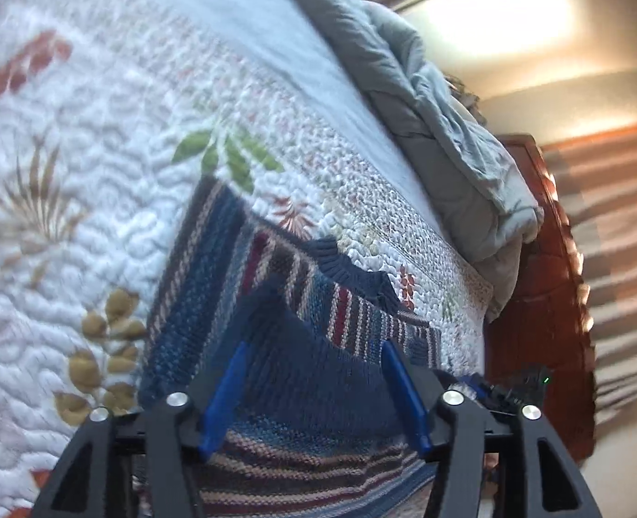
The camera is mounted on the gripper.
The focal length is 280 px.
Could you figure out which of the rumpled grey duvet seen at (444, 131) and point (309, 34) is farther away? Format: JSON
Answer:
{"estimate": "rumpled grey duvet seen at (444, 131)"}
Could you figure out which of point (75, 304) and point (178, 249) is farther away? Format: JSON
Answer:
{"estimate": "point (178, 249)"}
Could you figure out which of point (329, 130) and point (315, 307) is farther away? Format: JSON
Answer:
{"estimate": "point (329, 130)"}
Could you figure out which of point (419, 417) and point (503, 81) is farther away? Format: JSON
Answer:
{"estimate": "point (503, 81)"}
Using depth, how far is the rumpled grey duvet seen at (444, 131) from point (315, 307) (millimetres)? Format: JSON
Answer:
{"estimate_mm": 670}
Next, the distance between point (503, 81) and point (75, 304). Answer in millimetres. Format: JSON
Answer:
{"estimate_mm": 2449}
